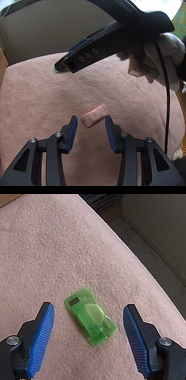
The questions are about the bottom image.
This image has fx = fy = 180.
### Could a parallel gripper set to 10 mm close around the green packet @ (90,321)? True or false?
false

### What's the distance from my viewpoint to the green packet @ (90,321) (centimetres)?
That's 13.8 cm.

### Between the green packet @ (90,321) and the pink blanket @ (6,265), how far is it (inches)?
It's about 4.1 in.

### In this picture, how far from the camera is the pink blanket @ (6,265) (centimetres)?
About 17.0 cm from the camera.

